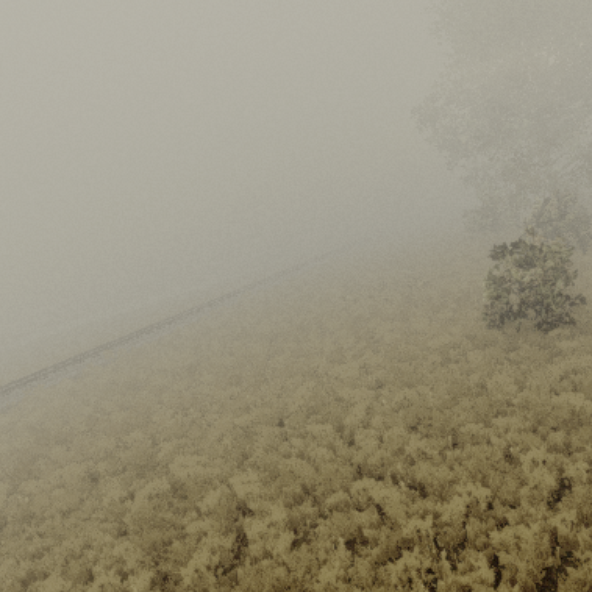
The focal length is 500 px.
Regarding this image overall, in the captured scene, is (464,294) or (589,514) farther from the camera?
(464,294)

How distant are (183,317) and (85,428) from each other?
20028 mm

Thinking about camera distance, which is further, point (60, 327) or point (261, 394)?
point (60, 327)

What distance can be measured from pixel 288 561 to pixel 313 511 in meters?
1.49

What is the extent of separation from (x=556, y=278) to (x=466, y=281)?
8769mm

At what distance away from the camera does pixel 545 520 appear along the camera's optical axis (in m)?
6.77

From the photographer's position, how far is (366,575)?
665 cm

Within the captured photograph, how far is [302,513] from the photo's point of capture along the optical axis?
28.6 ft

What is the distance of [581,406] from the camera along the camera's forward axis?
28.2 ft

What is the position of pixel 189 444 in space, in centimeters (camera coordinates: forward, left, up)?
(1304, 272, -389)

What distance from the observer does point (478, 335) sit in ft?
48.4

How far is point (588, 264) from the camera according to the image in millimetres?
20454

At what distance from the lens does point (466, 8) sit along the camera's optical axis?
3129cm

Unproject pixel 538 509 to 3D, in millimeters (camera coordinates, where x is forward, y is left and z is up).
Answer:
(6780, -3443, -3051)

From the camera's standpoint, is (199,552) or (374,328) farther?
(374,328)

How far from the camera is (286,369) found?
652 inches

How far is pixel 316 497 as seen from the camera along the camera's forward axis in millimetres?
9230

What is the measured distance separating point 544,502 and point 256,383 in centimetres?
1045

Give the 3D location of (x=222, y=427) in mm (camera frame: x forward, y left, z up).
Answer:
(13030, 1874, -3452)

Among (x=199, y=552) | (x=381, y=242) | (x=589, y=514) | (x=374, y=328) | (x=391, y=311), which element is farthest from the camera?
(x=381, y=242)

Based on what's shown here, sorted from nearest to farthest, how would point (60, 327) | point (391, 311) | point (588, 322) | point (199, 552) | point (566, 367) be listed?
point (199, 552), point (566, 367), point (588, 322), point (391, 311), point (60, 327)
